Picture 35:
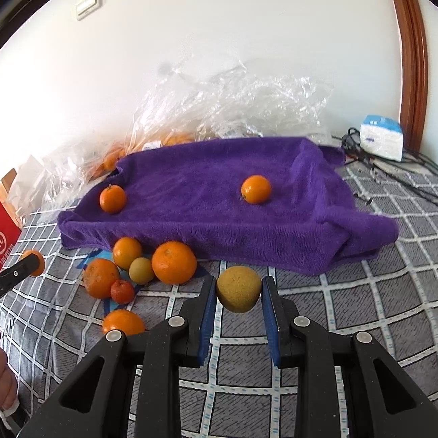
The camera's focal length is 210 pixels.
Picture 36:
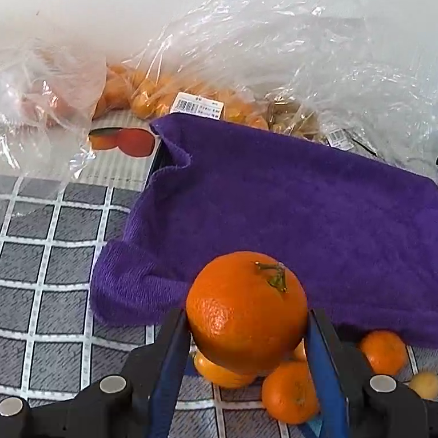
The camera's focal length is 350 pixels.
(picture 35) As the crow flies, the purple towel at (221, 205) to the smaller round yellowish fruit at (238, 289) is 14.7 centimeters.
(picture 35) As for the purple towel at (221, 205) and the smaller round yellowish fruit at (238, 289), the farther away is the purple towel.
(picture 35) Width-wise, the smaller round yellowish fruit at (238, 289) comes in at 2.4 centimeters.
